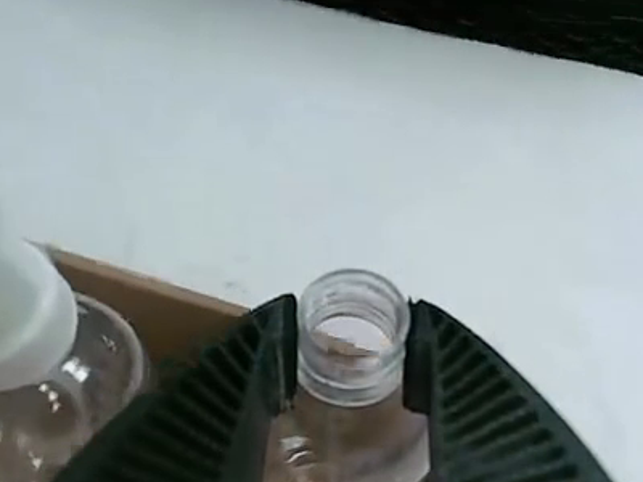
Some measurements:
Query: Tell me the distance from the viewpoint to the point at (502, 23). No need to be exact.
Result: 19 inches.
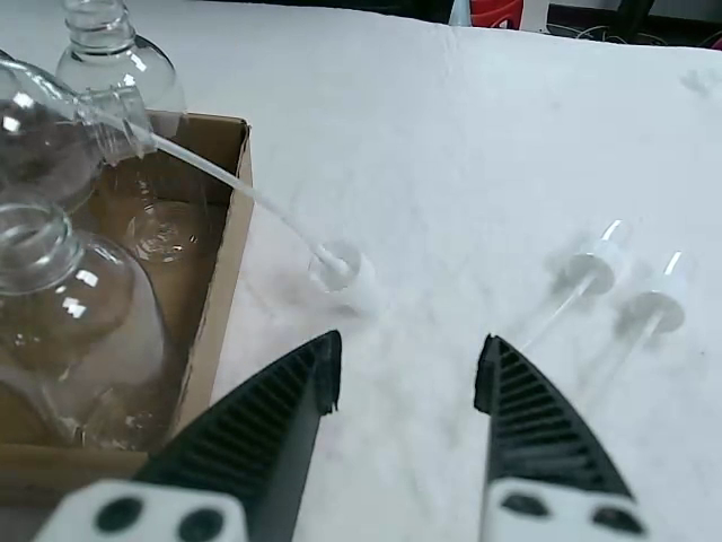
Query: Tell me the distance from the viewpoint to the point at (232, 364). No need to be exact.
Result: 9 inches.
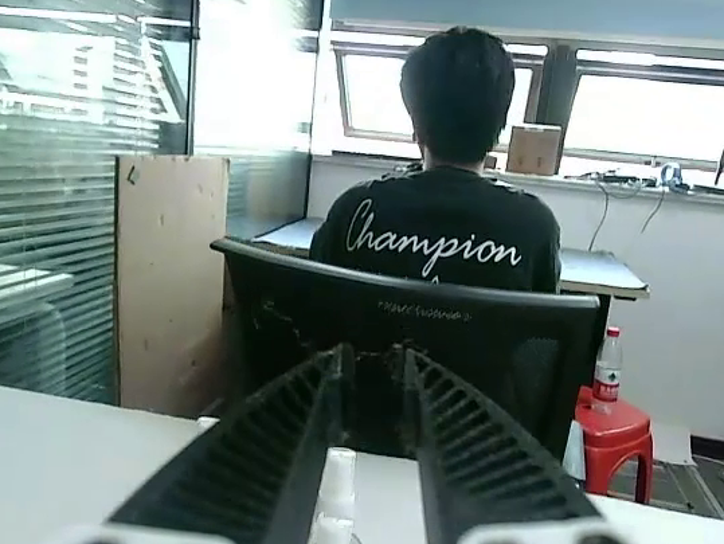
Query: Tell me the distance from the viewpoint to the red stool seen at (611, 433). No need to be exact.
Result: 58 inches.
